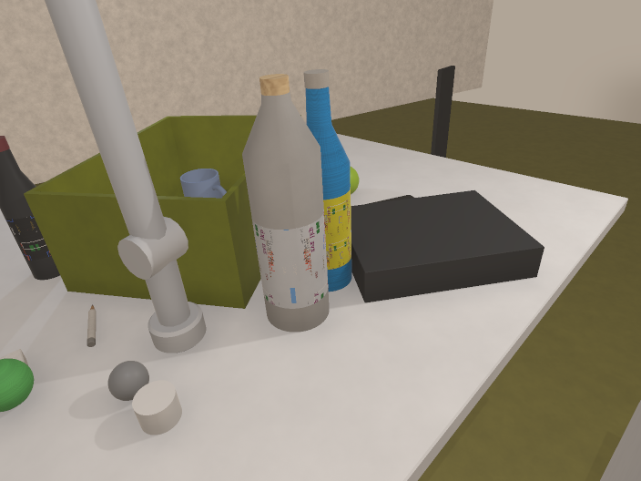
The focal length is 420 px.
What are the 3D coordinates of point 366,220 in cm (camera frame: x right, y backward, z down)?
(7.5, -69.1, -3.4)

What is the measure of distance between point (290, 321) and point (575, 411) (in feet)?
4.345

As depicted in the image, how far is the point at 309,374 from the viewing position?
19.24 inches

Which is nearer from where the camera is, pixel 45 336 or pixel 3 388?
pixel 3 388

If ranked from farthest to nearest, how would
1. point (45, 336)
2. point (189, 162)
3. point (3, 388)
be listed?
point (189, 162), point (45, 336), point (3, 388)

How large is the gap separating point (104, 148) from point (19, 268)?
1.531ft

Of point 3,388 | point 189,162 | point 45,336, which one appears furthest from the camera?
point 189,162

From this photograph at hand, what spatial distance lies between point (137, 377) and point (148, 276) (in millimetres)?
110

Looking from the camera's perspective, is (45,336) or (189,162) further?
(189,162)

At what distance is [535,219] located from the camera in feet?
2.531

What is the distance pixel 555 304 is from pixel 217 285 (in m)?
1.753

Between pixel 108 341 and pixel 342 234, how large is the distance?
34.6 centimetres

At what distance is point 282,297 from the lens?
523mm

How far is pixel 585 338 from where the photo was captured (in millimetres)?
1690

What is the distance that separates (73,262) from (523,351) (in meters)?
1.596

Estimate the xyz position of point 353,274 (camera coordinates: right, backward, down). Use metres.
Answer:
(0.050, -0.645, 0.052)

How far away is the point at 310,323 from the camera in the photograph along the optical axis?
1.798 feet

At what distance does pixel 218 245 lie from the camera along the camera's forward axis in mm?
546

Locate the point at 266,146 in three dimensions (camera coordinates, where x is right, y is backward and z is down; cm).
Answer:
(-5.6, -43.1, -9.8)

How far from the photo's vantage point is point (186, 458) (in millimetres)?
407

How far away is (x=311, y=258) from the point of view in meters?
0.501

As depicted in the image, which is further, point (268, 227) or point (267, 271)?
point (267, 271)

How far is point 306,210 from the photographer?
0.467 metres
